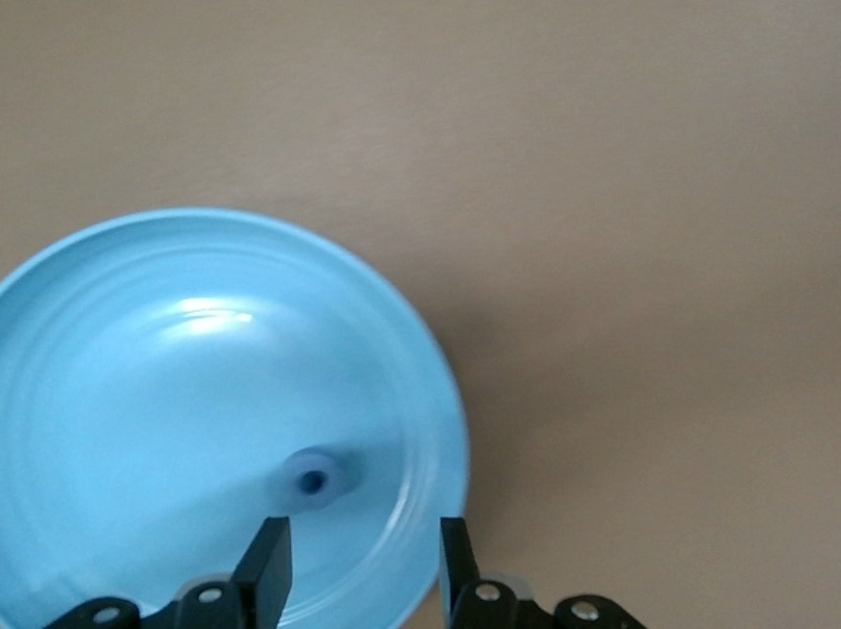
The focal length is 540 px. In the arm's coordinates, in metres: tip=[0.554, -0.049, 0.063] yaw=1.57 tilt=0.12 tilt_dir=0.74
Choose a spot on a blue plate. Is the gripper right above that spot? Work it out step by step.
Blue plate: at (186, 376)
Spot straight below the gripper: (360, 465)
Error right in the picture: about -0.068 m
Error up in the picture: about 0.041 m
Picture right, in the arm's axes = (cos(yaw), sin(yaw)) = (cos(1.57), sin(1.57)) = (0.001, 1.000)
Picture up, in the arm's axes = (-sin(yaw), cos(yaw)) = (-1.000, 0.001)
Move = error right * picture right + error up * picture up = -0.068 * (0.001, 1.000) + 0.041 * (-1.000, 0.001) = (-0.041, -0.068) m
Target = tip + move = (0.554, -0.049) + (-0.041, -0.068) = (0.513, -0.117) m
Length of the move = sqrt((-0.041)^2 + (-0.068)^2) = 0.079 m
Lined up (within 0.02 m)? 0.079 >= 0.02, so no
